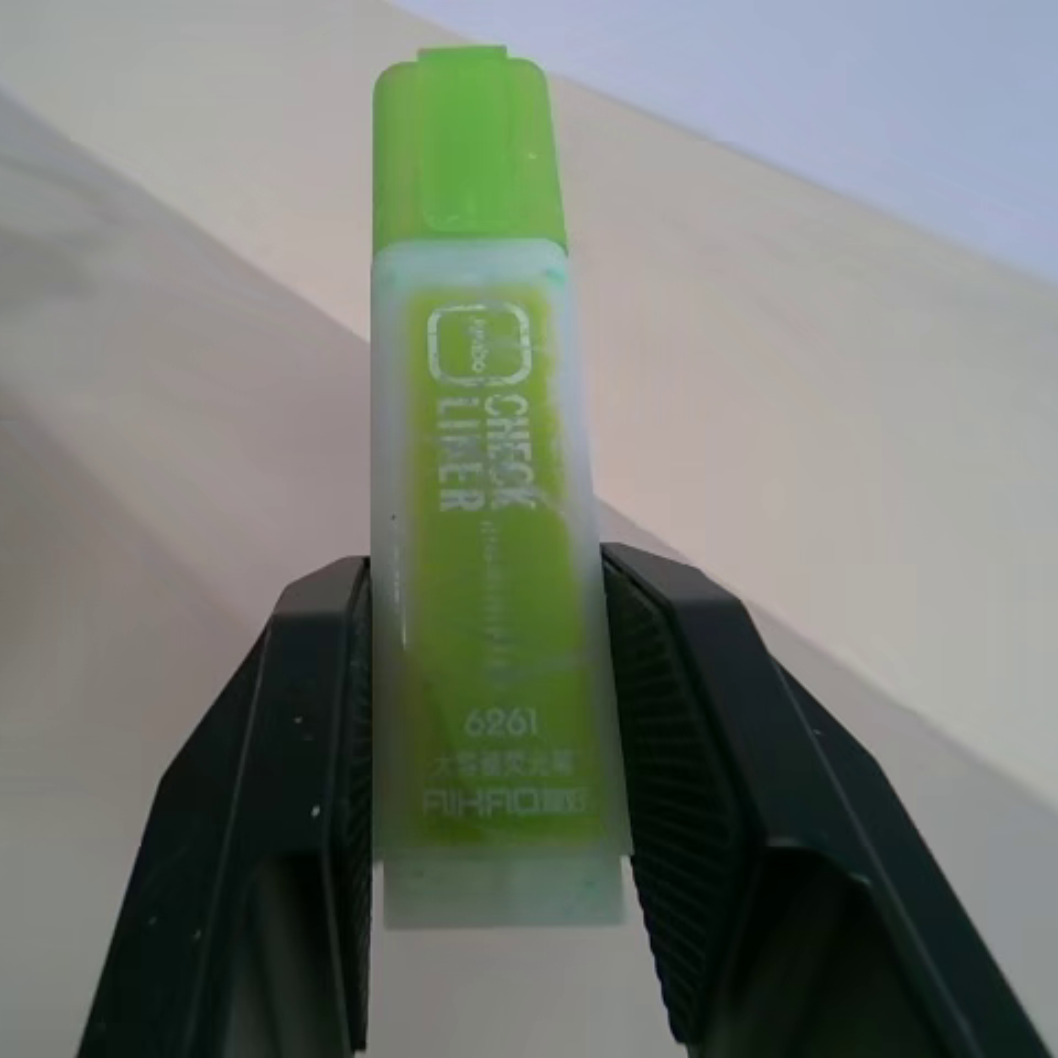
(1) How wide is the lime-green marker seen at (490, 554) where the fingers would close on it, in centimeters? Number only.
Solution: 2.2
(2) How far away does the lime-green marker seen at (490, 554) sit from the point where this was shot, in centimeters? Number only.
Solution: 8.6
